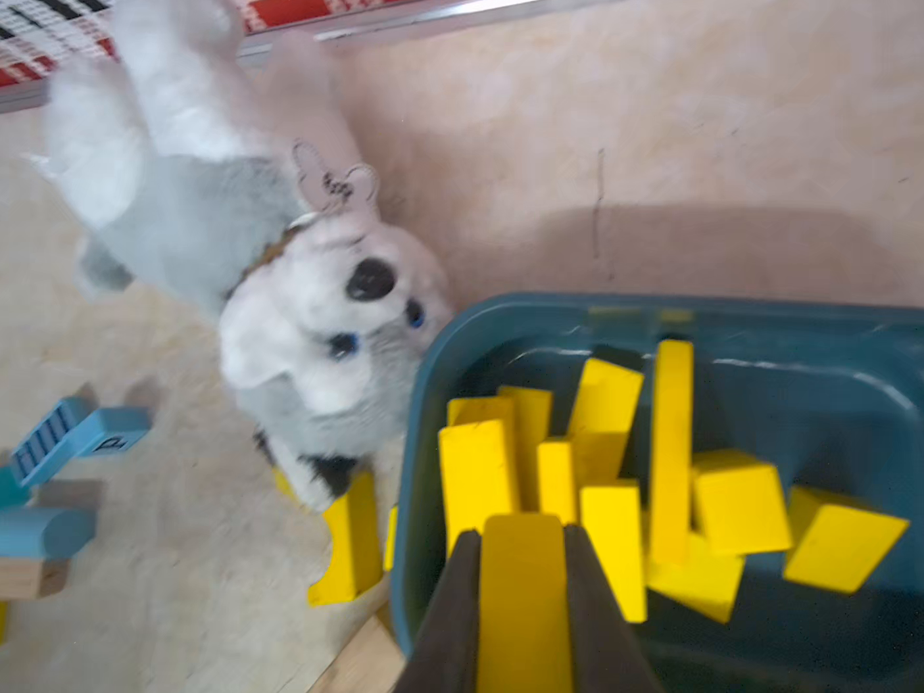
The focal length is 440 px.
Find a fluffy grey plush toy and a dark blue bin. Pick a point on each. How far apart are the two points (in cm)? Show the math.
Fluffy grey plush toy: pixel (192, 160), depth: about 20.0 cm
Dark blue bin: pixel (893, 407), depth: about 20.9 cm
Difference in the image plane: about 34.3 cm
Depth difference = 20.9 - 20.0 = 0.9 cm
Straight-line distance = sqrt(difference in the image plane^2 + depth difference^2) = sqrt(34.3^2 + 0.9^2) = 34.3 cm
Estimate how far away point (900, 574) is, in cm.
19.9
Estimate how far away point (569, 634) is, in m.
0.071
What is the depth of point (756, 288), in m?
0.238
